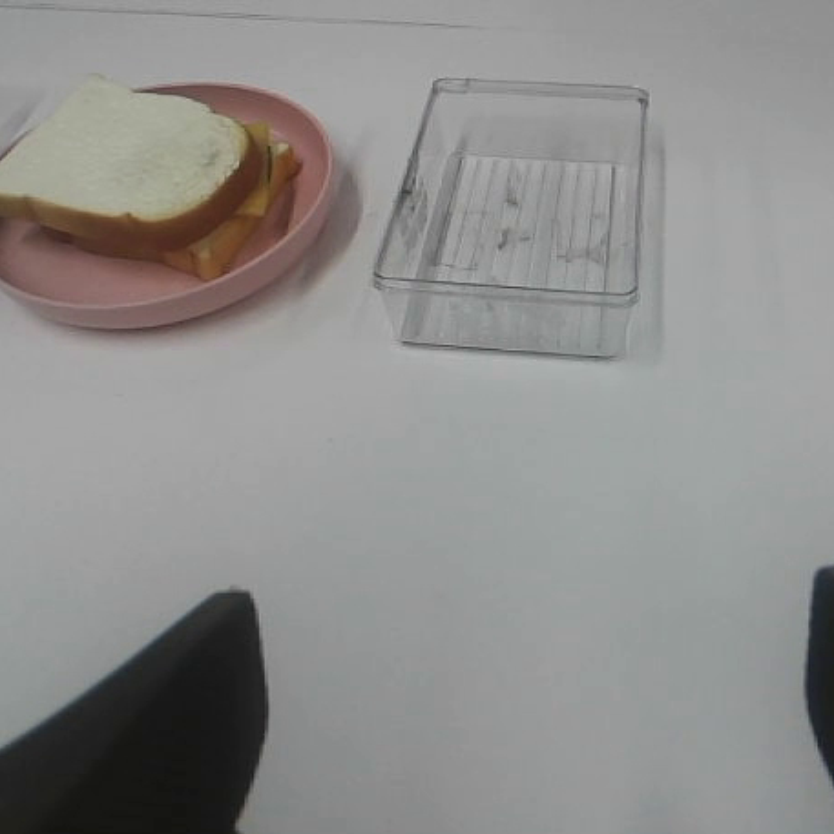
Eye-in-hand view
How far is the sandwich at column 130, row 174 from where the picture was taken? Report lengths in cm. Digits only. 49.3
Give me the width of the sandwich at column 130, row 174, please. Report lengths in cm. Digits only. 13.4
